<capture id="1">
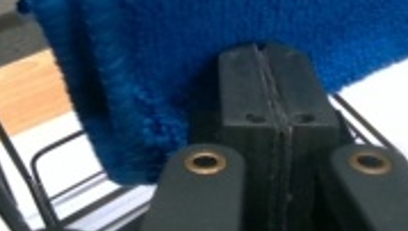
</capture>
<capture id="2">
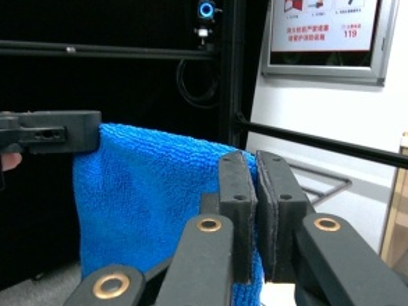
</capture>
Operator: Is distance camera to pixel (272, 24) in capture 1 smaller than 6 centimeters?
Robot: No
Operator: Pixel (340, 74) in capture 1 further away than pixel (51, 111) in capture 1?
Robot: No
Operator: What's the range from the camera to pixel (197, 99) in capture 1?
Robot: 12.0 centimeters
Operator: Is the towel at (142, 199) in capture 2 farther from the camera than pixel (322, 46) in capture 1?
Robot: Yes
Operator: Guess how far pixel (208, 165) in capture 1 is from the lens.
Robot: 7.0 centimeters
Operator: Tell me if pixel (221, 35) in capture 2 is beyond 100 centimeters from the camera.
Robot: Yes
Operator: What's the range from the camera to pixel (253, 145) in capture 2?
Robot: 180.2 centimeters
